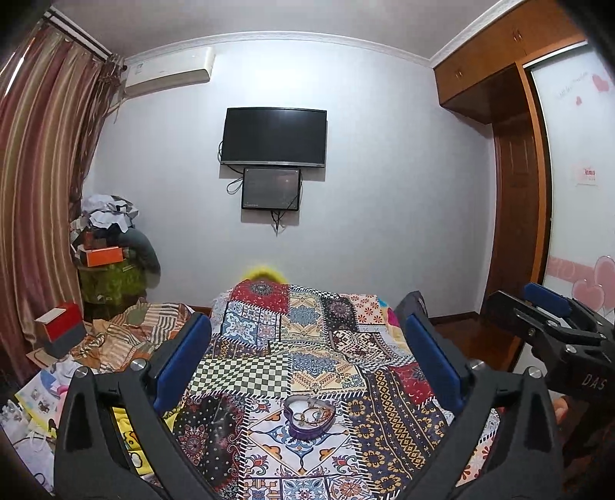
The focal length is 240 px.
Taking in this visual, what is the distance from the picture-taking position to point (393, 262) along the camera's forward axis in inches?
71.08

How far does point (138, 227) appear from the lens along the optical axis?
1549 mm

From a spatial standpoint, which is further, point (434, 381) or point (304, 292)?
point (304, 292)

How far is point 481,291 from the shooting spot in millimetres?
1922

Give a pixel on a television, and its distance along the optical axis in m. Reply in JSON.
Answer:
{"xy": [274, 137], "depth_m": 1.503}

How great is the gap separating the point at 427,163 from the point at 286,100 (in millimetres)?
1242

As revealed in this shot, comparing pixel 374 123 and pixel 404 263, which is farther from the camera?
pixel 404 263

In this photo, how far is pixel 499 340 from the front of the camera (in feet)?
4.956

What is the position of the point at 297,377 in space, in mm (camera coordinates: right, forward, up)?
(-25, 486, -299)

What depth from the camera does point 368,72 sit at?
5.039 feet

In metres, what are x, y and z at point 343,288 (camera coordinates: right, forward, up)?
(0.271, 1.807, -0.311)

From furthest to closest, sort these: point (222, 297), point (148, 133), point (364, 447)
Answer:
point (148, 133) → point (222, 297) → point (364, 447)

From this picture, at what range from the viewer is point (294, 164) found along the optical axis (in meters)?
1.550

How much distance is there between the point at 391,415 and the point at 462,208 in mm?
1992

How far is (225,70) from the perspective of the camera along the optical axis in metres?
1.431

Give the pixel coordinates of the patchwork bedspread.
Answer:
(308, 346)

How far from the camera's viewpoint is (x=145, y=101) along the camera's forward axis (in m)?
1.391

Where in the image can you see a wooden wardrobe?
(515, 192)

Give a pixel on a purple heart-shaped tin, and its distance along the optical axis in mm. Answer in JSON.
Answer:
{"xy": [310, 418], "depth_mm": 360}

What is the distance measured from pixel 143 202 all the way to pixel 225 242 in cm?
79.0

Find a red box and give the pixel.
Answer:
(62, 327)

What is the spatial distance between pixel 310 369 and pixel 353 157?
1520mm
